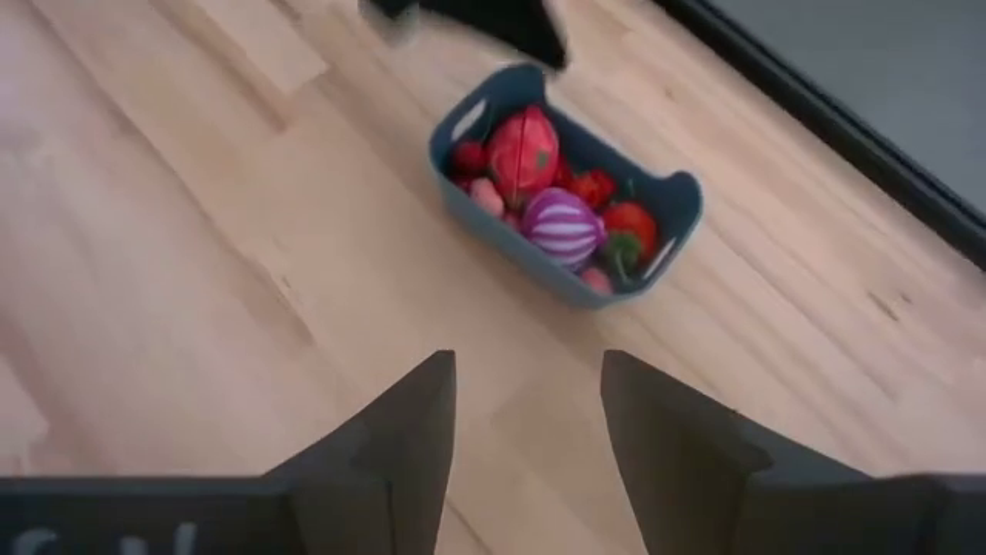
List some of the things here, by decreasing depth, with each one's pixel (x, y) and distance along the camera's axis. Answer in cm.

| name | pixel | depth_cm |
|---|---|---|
| red toy tomato | [593, 187] | 32.8 |
| red toy strawberry | [469, 159] | 32.1 |
| blue plastic basket | [675, 201] | 31.4 |
| red toy dragon fruit | [523, 154] | 31.2 |
| red toy tomato | [632, 239] | 31.2 |
| pink toy fruit | [593, 276] | 31.2 |
| pink toy fruit | [482, 190] | 31.1 |
| purple striped toy onion | [556, 221] | 29.1 |

